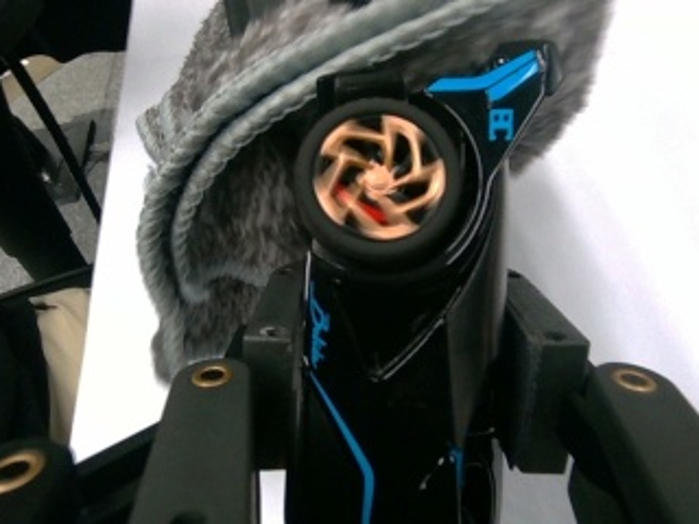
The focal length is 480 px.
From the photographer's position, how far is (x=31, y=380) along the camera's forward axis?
26.8cm

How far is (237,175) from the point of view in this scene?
0.367ft

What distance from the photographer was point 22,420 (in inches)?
9.49

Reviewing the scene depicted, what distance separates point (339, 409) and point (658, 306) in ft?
0.466

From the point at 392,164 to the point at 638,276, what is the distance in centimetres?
14.2

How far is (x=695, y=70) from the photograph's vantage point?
222 mm

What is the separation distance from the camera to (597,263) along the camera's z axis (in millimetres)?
175

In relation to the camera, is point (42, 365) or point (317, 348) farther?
point (42, 365)

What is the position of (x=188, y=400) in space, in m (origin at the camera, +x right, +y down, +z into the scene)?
(-0.021, 0.018, 0.062)

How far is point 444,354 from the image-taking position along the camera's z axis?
0.228 feet

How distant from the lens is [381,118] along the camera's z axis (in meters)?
0.068

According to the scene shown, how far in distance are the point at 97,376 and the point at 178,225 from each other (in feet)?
0.315

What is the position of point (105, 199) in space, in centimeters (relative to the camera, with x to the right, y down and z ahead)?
(-11.3, -2.9, 21.9)

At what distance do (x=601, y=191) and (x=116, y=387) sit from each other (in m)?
0.201

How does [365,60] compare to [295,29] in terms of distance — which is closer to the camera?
[365,60]

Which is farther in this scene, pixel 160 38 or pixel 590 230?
pixel 160 38

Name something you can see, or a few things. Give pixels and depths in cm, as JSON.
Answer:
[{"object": "black-and-blue toy car", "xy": [409, 252], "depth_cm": 6.6}]

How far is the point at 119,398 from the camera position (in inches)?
6.58
